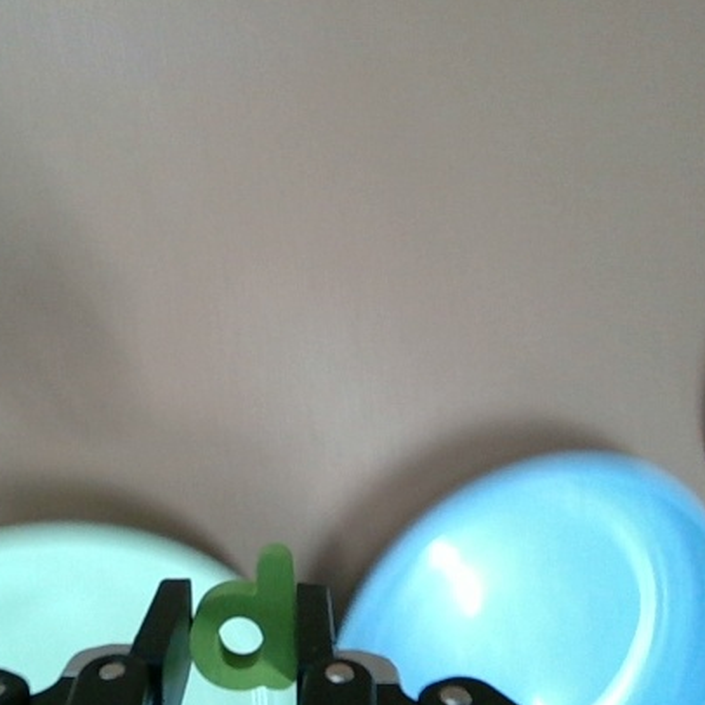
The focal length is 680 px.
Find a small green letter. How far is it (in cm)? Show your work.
Location: (266, 601)
Edge pixels: (195, 617), (294, 617)
Apparent size = 294 − 195 = 99 px
True size ≈ 2.2 cm
Distance = focal length × true size ÷ apparent size = 680 × 2.2 ÷ 99 = 15.1 cm
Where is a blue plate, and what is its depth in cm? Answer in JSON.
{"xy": [566, 580], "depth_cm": 30.1}
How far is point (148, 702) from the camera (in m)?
0.114
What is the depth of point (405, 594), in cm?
27.5
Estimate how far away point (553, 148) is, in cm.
26.1
